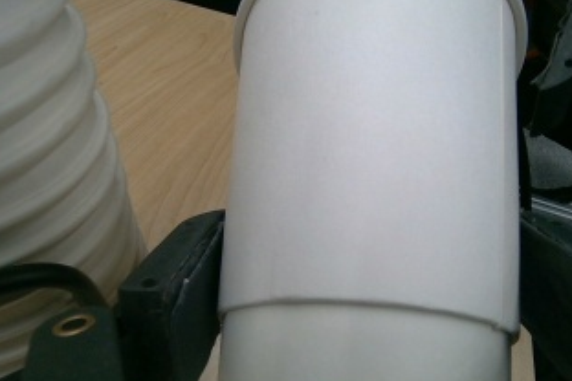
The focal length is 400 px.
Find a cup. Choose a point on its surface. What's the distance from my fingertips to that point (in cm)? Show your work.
Where the fingertips would meet: at (358, 239), depth ≈ 11.4 cm
Cup: at (373, 220), depth ≈ 6.3 cm
Ahead = object depth - fingertip depth = 6.3 - 11.4 = -5.1 cm
Right of the fingertips ≈ -0.2 cm
Down from the fingertips ≈ -0.6 cm
Distance = sqrt(ahead^2 + right^2 + down^2) = sqrt((-5.1)^2 + (-0.2)^2 + (-0.6)^2) = 5.1 cm
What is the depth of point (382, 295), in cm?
6.1
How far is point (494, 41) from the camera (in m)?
0.08
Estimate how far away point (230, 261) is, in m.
0.08
